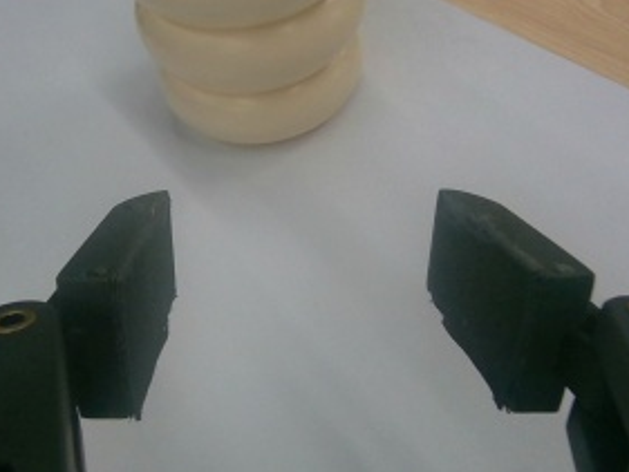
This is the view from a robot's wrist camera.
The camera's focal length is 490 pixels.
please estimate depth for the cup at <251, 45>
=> Its depth is about 18.4 centimeters.
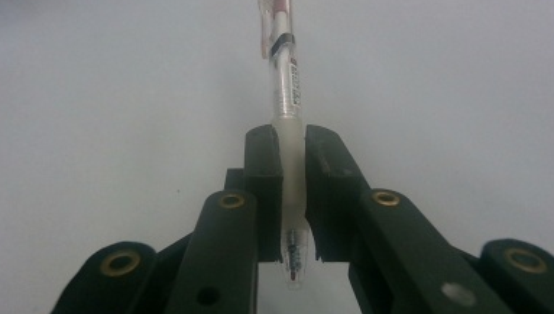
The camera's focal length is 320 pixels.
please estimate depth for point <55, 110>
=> Its depth is about 18.2 centimeters.
